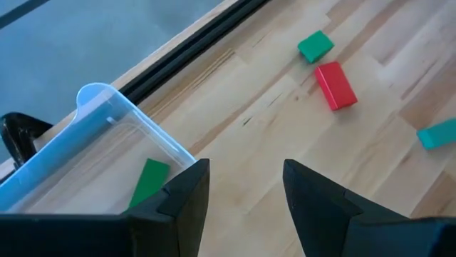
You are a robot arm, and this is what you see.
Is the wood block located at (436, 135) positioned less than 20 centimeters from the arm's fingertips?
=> No
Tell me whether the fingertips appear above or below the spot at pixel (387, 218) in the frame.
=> In the frame, the fingertips are above the spot at pixel (387, 218).
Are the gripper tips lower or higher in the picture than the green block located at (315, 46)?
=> In the picture, the gripper tips appear lower than the green block located at (315, 46).
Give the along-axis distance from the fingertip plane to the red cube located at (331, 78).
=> Approximately 203 millimeters.
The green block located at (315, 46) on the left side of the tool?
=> No
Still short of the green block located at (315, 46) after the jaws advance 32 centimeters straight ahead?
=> No
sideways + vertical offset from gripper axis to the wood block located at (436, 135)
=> To center the wood block located at (436, 135) on the tool axis, the gripper moves 245 millimeters to the right and 47 millimeters down.
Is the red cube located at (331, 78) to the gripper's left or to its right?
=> The answer is right.
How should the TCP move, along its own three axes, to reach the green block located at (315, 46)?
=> Move the gripper 102 millimeters to the right, 57 millimeters up and 223 millimeters forward.
